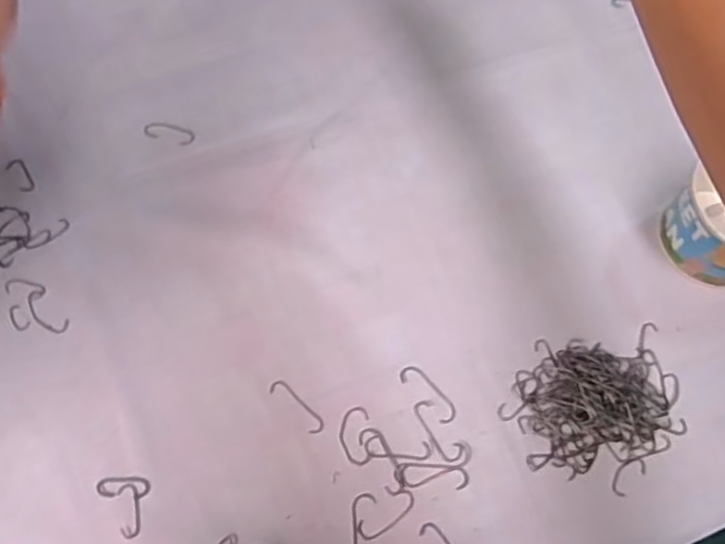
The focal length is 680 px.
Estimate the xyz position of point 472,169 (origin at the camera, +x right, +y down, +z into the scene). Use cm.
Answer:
(8.8, -8.2, 54.4)

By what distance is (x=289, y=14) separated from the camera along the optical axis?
1.938 feet

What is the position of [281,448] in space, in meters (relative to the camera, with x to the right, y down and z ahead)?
(-0.055, 0.119, 0.458)

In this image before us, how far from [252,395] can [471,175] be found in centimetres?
24.1

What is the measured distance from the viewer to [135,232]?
510 millimetres

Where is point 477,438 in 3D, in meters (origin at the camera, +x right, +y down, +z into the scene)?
(0.079, 0.114, 0.465)

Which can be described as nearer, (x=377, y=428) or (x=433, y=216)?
(x=377, y=428)

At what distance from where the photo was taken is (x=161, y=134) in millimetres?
541

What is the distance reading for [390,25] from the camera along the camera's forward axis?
0.586 m

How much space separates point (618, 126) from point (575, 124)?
3.4 cm

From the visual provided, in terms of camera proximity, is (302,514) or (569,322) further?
(569,322)

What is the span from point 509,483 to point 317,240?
0.726 feet

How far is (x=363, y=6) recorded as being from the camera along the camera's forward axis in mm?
593

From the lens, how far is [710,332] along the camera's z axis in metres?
0.492

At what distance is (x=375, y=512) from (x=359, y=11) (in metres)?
0.411

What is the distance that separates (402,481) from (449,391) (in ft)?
0.228

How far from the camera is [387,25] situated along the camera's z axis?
586 mm

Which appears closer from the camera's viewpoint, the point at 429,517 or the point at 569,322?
the point at 429,517

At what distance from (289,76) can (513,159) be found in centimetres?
19.8

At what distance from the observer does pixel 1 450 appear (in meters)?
0.447

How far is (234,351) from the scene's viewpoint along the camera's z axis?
0.480 metres
